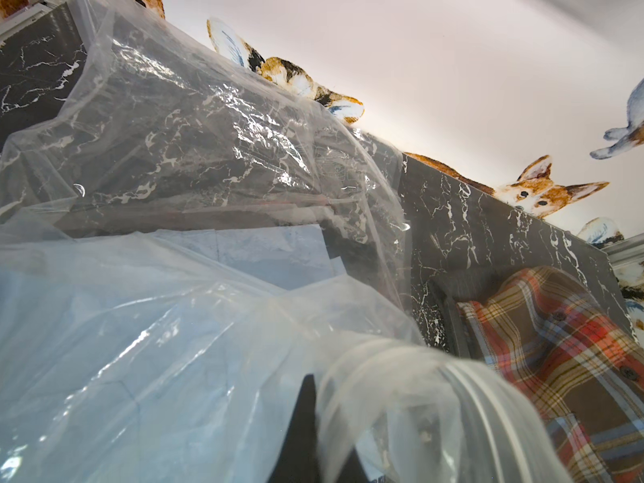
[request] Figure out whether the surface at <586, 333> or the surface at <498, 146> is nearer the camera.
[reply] surface at <586, 333>
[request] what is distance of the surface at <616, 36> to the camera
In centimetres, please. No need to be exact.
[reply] 34
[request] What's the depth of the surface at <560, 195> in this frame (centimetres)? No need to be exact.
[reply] 54
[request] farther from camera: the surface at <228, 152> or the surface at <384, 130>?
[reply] surface at <384, 130>
